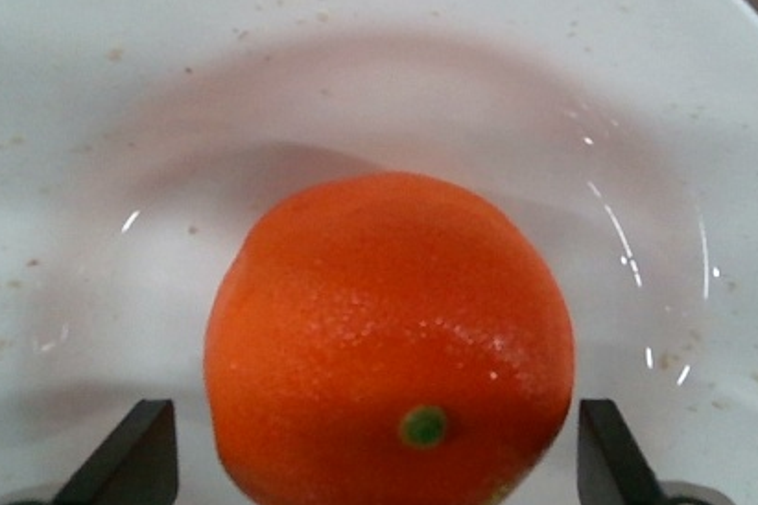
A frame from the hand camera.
### Gripper needs to face the orange at [390, 352]. What's the shift across and up/down (m)?
right: 0.005 and up: 0.031

